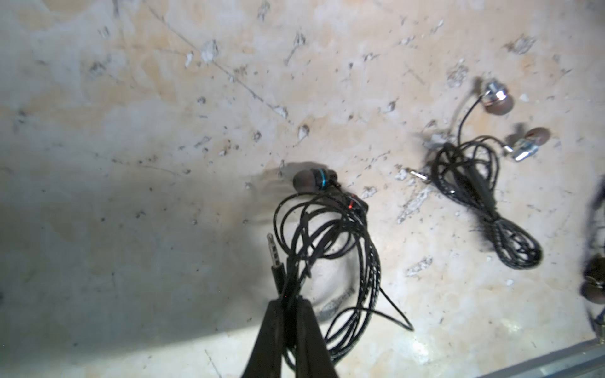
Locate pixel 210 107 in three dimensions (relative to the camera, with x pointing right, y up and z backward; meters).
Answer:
(-0.042, 0.039, -0.107)

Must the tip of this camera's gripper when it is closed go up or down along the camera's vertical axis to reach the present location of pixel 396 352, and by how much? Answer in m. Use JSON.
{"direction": "down", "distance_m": 0.050}

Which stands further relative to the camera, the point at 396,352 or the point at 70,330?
the point at 396,352

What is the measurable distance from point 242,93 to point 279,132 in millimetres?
26

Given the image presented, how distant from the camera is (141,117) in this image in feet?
0.33

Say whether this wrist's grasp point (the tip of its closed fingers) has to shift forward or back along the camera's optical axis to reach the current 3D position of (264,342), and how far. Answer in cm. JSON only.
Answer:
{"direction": "back", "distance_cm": 2.6}

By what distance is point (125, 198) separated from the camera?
0.10m

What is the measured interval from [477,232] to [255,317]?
0.508 ft

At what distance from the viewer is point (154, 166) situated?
0.341 ft

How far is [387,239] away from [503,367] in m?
0.14

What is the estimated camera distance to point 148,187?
4.10 inches

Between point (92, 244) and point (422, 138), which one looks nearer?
point (92, 244)

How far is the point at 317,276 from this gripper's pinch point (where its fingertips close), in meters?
0.03

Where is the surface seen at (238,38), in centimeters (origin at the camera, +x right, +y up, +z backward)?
(-2.7, 7.2, -10.7)

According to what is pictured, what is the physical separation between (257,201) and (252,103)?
0.158 ft

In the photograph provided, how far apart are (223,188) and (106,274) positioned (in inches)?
2.69

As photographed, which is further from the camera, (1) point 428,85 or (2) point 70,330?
(1) point 428,85

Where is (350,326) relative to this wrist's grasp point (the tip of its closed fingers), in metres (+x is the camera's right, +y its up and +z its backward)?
(0.035, -0.026, -0.031)

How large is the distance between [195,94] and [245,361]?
0.14 m

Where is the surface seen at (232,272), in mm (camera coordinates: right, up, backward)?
(-32, -42, -115)

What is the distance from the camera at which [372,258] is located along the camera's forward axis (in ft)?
0.40

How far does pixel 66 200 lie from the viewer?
0.323ft

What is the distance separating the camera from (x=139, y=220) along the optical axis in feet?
0.34

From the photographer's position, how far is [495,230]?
0.431 feet

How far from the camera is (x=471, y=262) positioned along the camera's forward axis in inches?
5.74
